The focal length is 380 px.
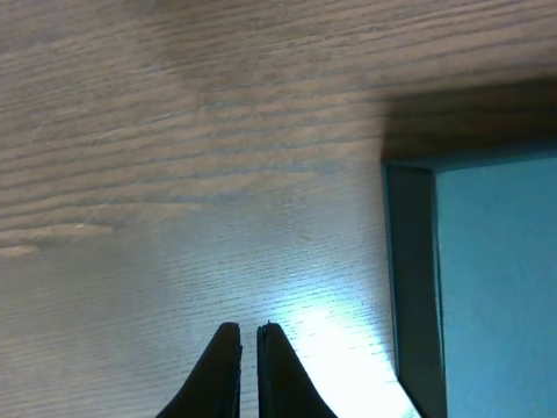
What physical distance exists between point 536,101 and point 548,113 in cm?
1.3

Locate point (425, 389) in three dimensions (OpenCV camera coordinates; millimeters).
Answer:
(97, 120, 255)

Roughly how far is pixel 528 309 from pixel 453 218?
0.232ft

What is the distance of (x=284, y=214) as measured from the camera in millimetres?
289

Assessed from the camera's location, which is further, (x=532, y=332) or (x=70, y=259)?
(x=70, y=259)

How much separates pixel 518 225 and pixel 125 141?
0.257 m

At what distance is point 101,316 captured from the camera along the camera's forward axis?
28.9cm

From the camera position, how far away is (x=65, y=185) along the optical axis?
0.272 meters

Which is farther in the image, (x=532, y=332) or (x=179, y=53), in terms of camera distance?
(x=179, y=53)

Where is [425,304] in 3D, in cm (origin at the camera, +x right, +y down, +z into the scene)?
(8.9, 5.9, 23.5)

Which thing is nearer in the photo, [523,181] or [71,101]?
[523,181]

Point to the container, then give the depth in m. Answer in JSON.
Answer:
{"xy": [529, 279], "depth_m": 0.218}

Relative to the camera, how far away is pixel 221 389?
6.1 cm

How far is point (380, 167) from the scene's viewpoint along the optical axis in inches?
11.38

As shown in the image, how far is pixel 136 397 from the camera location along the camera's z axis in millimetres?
302

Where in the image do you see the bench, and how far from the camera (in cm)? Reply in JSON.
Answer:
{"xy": [111, 174], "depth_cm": 27.4}

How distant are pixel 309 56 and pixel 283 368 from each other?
0.813ft

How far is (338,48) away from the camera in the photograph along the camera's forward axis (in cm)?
27.3

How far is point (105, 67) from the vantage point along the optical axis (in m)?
0.262
